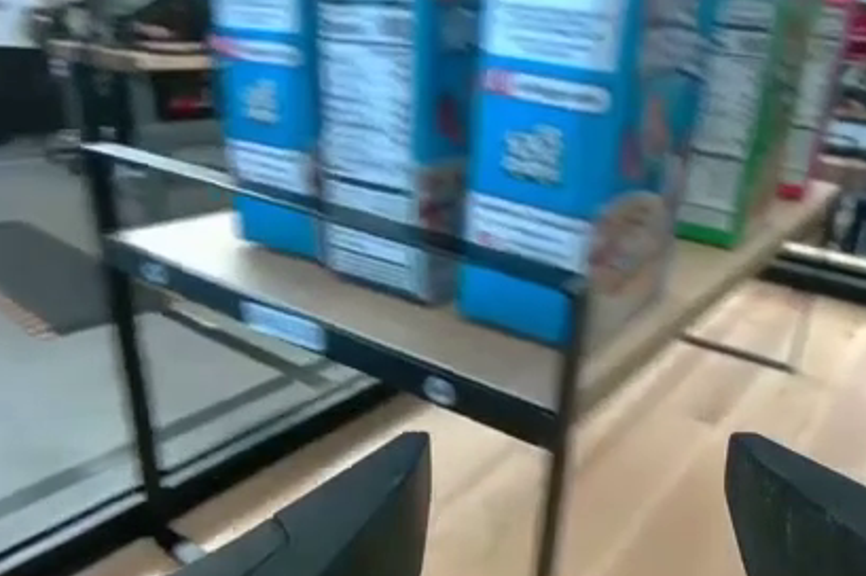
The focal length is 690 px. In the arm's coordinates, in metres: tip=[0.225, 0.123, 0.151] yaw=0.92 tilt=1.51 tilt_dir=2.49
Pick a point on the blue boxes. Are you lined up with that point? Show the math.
Blue boxes: pixel (553, 151)
Where the gripper would land if lowered vertically: below the picture
Gap right in the picture ~ -0.006 m
Gap up in the picture ~ 0.080 m
Picture right, in the arm's axes = (cos(yaw), sin(yaw)) = (cos(0.92), sin(0.92)) = (0.606, 0.796)
Picture up, in the arm's axes = (-sin(yaw), cos(yaw)) = (-0.796, 0.606)
Move = gap right * picture right + gap up * picture up = -0.006 * (0.606, 0.796) + 0.080 * (-0.796, 0.606) = (-0.067, 0.044) m
New position = tip + move = (0.225, 0.123) + (-0.067, 0.044) = (0.158, 0.167) m
Length of the move = sqrt((-0.067)**2 + 0.044**2) = 0.080 m
Lined up (within 0.02 m)? 0.080 >= 0.02, so no
